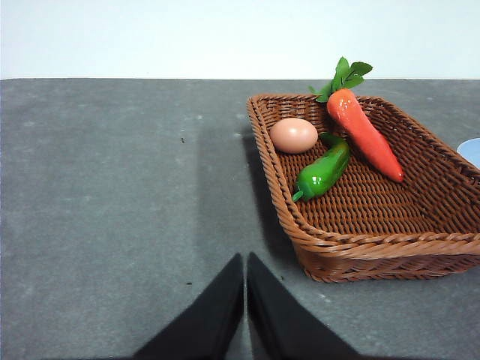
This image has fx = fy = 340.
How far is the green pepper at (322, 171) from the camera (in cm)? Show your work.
Actual size ≈ 3.3 cm
Endpoints: (309, 164), (336, 180)
Apparent size = √((336 − 309)² + (180 − 164)²) = 31 px
Distance = focal length × actual size / apparent size = 340 × 3.3 / 31 = 36.2 cm
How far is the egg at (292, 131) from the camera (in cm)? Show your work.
Actual size ≈ 4.4 cm
Endpoints: (288, 118), (299, 152)
Apparent size = √((299 − 288)² + (152 − 118)²) = 36 px
Distance = focal length × actual size / apparent size = 340 × 4.4 / 36 = 41.6 cm
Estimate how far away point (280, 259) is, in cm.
28.9
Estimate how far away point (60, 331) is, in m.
0.22
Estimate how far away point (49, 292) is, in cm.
24.8
